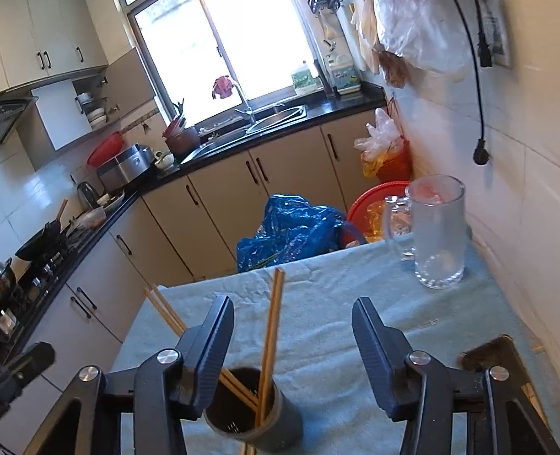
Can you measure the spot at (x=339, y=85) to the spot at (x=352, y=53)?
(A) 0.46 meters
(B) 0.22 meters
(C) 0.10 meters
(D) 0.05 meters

B

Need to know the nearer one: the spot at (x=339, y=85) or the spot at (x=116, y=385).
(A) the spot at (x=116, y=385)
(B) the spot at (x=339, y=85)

A

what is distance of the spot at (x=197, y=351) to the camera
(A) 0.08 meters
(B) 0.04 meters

A

